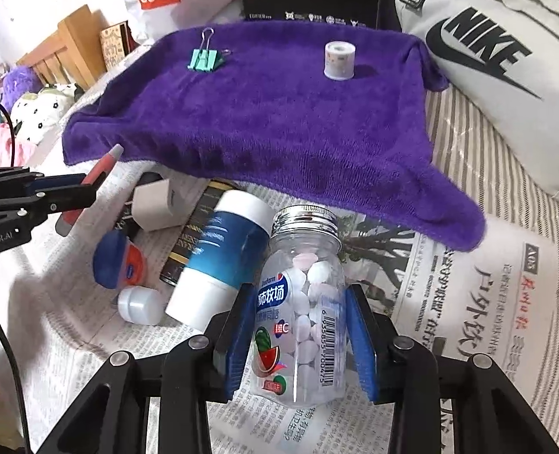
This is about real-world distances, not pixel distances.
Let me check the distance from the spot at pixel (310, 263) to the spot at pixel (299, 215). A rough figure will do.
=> I'd say 2 centimetres.
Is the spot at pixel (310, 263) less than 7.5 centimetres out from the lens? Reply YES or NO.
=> NO
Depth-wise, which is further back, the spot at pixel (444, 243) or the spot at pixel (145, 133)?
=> The spot at pixel (145, 133) is further.
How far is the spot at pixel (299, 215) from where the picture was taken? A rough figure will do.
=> Around 11 centimetres.
